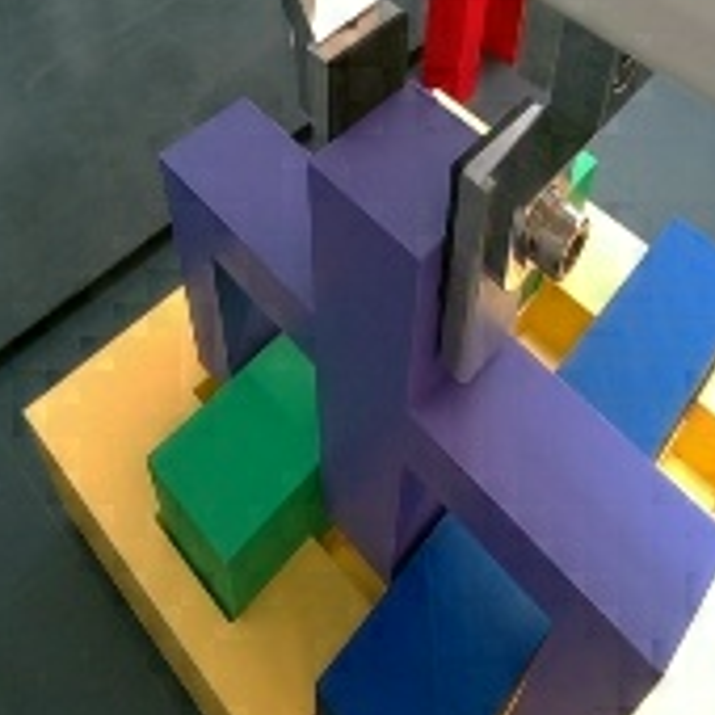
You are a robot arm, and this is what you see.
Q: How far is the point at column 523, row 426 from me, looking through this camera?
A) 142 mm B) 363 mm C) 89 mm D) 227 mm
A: A)
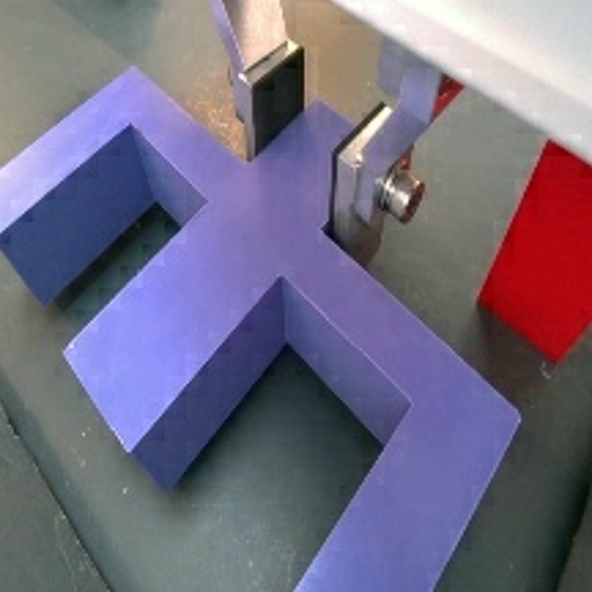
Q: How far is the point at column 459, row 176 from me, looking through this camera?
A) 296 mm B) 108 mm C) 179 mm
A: C)
